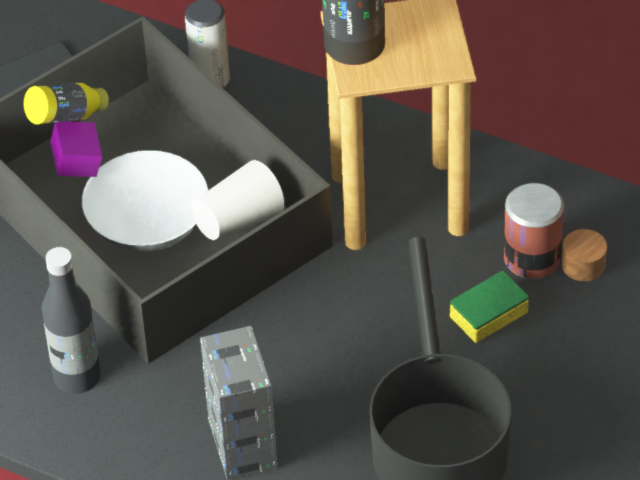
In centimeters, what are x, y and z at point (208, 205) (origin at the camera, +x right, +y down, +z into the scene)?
(-14.2, -4.4, 360.3)

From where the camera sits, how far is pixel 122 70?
3.841m

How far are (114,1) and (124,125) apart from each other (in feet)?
4.355

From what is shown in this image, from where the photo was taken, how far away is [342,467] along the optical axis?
11.355ft

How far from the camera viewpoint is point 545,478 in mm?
3441

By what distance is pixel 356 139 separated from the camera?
3.527 m

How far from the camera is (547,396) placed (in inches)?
138.65

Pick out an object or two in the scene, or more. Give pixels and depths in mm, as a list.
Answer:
- sponge [489,306]: 3576 mm

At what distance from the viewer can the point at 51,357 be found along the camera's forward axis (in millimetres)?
3513

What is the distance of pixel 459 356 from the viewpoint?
11.307 feet

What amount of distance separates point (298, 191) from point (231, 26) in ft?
4.748

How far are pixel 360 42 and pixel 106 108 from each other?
0.528 m

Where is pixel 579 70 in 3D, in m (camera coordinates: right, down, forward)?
(0.457, -0.298, 4.984)

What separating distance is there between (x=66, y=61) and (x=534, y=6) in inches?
60.11

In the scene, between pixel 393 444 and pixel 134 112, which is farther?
pixel 134 112

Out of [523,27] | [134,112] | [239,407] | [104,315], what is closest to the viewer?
[239,407]

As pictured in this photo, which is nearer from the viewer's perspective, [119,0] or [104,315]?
[104,315]

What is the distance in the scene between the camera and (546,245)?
3.594m
